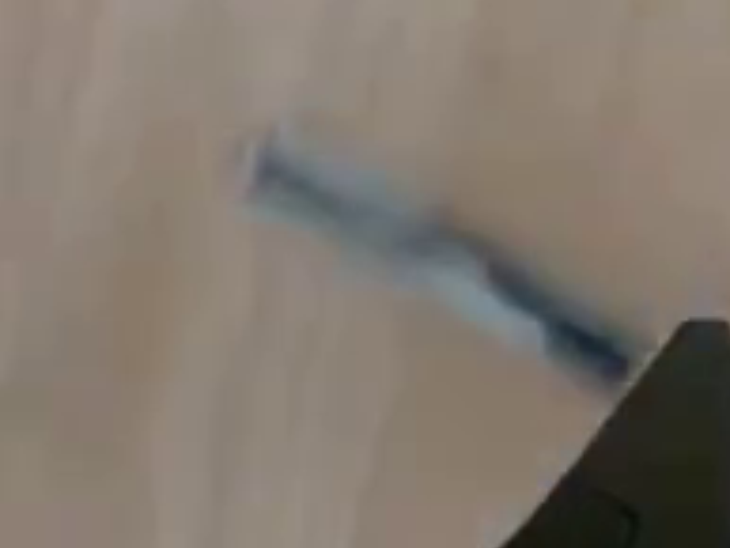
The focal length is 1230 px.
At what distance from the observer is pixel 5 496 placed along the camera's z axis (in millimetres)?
162

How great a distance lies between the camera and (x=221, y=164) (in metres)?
0.155

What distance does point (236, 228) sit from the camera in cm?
15.5

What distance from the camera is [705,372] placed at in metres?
0.092

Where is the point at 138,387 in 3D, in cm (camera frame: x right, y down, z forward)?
(-2.7, 1.3, 15.9)

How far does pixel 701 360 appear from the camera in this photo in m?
0.095

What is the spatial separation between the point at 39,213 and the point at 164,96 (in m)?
0.021

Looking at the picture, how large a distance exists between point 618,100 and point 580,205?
1.4cm

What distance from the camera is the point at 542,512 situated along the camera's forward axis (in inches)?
2.80

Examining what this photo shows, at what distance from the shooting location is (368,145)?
15.2 centimetres

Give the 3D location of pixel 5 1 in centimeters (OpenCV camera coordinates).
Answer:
(-4.2, -3.3, 15.6)

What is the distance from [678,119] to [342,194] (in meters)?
0.043

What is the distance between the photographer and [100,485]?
0.528 feet

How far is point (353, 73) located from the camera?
0.151 meters

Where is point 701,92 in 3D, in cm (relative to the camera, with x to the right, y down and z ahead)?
(4.2, -2.3, 14.7)

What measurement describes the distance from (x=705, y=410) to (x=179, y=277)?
0.285ft

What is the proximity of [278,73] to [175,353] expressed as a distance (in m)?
0.036
